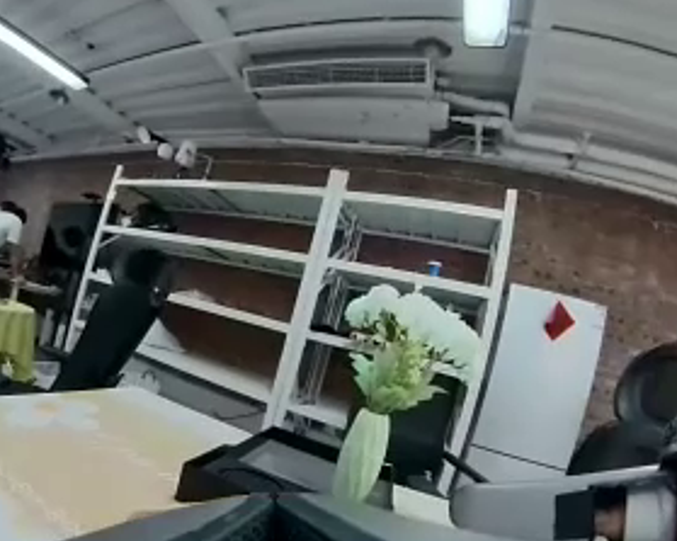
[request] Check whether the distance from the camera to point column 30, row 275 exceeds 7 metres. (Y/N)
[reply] N
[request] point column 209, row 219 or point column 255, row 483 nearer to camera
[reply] Point column 255, row 483
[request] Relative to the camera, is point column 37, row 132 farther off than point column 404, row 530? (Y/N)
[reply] Y
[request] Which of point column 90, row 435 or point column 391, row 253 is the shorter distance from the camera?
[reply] Point column 90, row 435
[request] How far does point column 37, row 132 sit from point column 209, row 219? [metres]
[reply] 3.4 metres
